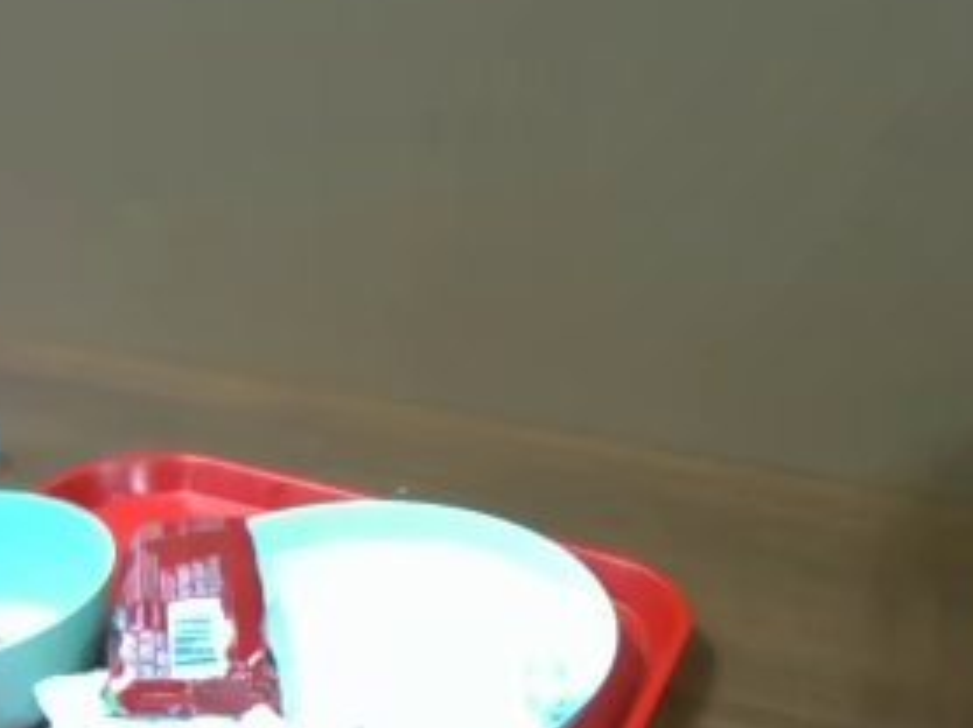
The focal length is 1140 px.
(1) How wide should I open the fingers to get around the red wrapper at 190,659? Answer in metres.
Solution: About 0.047 metres.
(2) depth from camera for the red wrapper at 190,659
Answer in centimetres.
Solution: About 36.3 centimetres.
